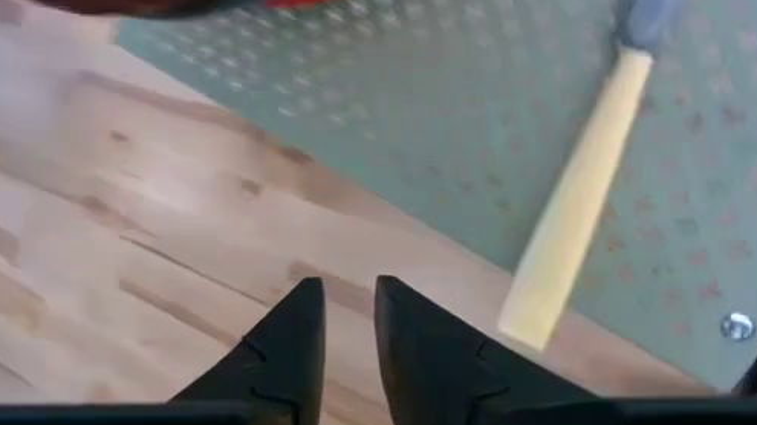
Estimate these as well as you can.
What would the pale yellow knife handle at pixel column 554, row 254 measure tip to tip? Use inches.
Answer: I'd say 4.4 inches.
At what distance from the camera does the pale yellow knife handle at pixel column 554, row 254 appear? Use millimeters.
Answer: The depth is 185 millimeters.
